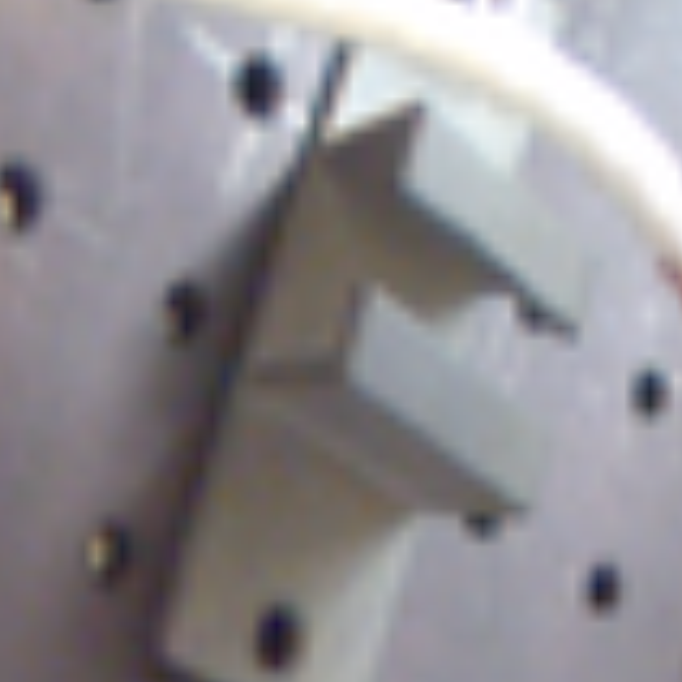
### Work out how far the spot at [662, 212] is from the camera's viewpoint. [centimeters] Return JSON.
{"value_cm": 12.2}

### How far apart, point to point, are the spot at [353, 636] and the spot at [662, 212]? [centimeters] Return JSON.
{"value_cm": 6.9}

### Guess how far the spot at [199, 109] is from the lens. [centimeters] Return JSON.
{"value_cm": 16.9}

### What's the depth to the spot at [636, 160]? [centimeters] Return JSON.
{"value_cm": 12.2}

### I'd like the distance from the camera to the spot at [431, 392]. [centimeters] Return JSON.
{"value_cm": 15.1}

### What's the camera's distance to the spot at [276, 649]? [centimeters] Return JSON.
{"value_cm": 17.4}

